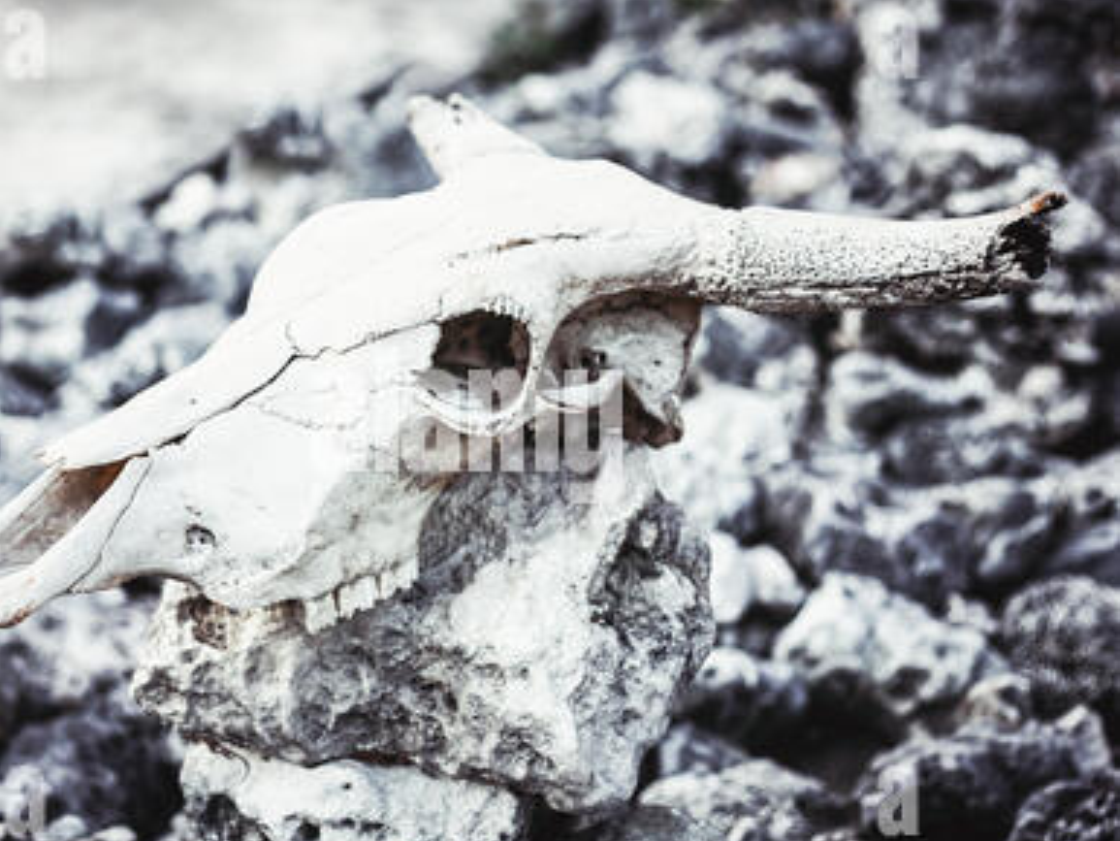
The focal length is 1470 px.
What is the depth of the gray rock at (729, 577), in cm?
432.8
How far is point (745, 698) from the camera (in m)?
4.04
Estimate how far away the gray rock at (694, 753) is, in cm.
383.8
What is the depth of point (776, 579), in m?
4.38
